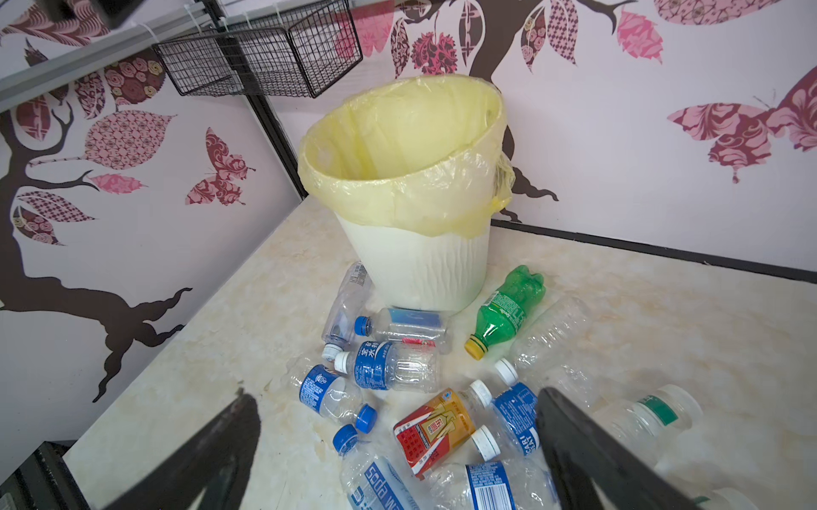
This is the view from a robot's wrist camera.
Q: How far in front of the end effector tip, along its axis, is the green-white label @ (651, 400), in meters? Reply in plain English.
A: The axial distance from the jaws to the green-white label @ (651, 400) is 0.153 m.
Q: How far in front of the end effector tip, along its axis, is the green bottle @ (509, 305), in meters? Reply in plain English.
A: The axial distance from the jaws to the green bottle @ (509, 305) is 0.281 m.
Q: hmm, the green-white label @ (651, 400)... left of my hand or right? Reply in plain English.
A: Compared with the jaws, the green-white label @ (651, 400) is off to the right.
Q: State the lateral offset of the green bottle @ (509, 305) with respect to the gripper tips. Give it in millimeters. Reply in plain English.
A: The left/right gap between the gripper fingers and the green bottle @ (509, 305) measures 173 mm right.
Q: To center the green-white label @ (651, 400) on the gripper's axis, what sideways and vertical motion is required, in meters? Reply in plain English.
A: The sideways and vertical offset from the gripper's axis to the green-white label @ (651, 400) is 0.296 m right and 0.214 m down.
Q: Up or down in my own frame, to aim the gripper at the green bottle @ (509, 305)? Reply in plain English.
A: In the gripper's own frame, the vertical direction toward the green bottle @ (509, 305) is down.
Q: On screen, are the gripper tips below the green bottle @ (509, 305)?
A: Yes.
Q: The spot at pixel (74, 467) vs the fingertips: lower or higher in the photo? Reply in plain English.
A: The spot at pixel (74, 467) is lower in the photo.
